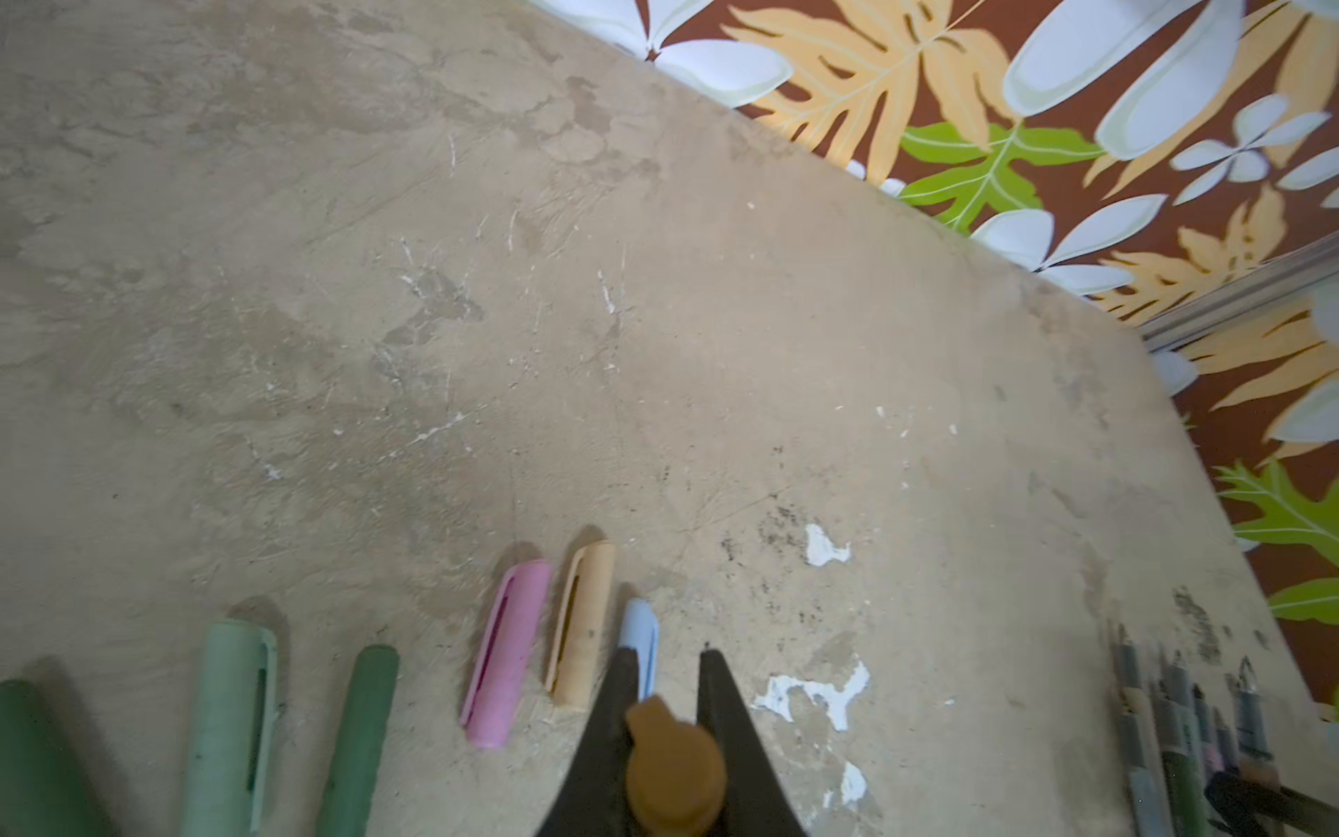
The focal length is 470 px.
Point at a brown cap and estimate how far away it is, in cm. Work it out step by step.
Location: (676, 765)
Endpoints: (627, 767), (724, 765)
Apparent span = √((724 − 627)² + (767 − 765)²) = 97 px
Real span ≈ 1.3 cm
Depth = focal length × real span / apparent span = 470 × 1.3 / 97 = 6.3 cm
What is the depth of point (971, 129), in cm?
42.7
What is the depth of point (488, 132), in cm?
26.6
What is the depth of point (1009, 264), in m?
0.497
